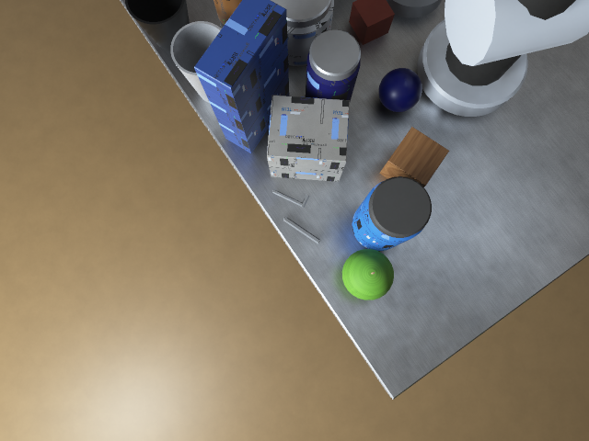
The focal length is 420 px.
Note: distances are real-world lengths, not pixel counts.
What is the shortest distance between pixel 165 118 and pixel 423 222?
1.125 m

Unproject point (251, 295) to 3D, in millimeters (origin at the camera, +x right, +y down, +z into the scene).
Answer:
(-128, 224, 1260)

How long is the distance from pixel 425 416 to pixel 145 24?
1.188 meters

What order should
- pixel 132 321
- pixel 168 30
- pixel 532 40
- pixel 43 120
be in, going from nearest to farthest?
pixel 532 40 < pixel 168 30 < pixel 132 321 < pixel 43 120

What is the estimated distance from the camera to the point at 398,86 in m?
0.538

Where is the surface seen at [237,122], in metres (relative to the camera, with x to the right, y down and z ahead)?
(-0.065, -0.112, 0.481)

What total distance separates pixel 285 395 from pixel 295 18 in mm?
1028

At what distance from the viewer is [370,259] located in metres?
0.499

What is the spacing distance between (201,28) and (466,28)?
12.11 inches

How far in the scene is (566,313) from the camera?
1248 millimetres

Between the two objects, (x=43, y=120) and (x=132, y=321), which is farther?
(x=43, y=120)

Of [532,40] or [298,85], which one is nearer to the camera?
[532,40]

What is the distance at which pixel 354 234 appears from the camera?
0.551m

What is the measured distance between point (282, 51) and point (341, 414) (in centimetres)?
105.5

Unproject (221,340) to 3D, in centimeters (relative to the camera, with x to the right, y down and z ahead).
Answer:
(-21.5, 35.3, 123.7)

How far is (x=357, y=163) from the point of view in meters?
0.576

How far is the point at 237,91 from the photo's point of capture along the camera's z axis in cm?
41.4

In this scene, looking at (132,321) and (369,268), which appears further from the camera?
(132,321)

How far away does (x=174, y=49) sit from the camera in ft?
1.656

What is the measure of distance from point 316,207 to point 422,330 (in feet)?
0.688

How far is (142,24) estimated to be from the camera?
0.538 metres

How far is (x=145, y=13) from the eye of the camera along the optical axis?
57.9 cm

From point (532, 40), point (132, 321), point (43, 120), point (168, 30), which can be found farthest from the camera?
point (43, 120)
